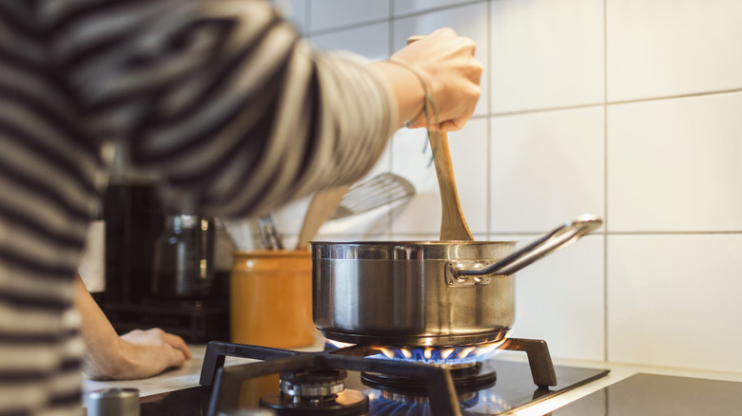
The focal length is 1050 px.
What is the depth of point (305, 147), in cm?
65.0
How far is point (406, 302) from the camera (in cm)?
90.0
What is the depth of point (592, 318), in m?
1.15
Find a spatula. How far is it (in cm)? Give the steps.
Pixel: (374, 195)
Opposite edges: (329, 217), (409, 181)
Apparent span = √((409 − 329)² + (217 − 181)²) = 88 px
True span ≈ 10.6 cm
Distance from the camera = focal length × true span ÷ apparent span = 1050 × 10.6 ÷ 88 = 126.5 cm
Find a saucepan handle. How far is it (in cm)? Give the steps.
Pixel: (531, 250)
Opposite edges: (453, 278), (601, 219)
Apparent span = √((601 − 453)² + (278 − 219)²) = 159 px
True span ≈ 12.6 cm
Distance from the camera = focal length × true span ÷ apparent span = 1050 × 12.6 ÷ 159 = 83.2 cm
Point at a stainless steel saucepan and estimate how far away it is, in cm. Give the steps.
Pixel: (423, 289)
Opposite edges: (315, 306), (600, 223)
Apparent span = √((600 − 315)² + (306 − 223)²) = 297 px
True span ≈ 25.6 cm
Distance from the camera = focal length × true span ÷ apparent span = 1050 × 25.6 ÷ 297 = 90.5 cm
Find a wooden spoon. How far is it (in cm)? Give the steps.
Pixel: (447, 186)
Opposite edges: (415, 36), (458, 239)
Apparent span = √((458 − 415)² + (239 − 36)²) = 208 px
True span ≈ 20.0 cm
Distance from the camera = focal length × true span ÷ apparent span = 1050 × 20.0 ÷ 208 = 101.0 cm
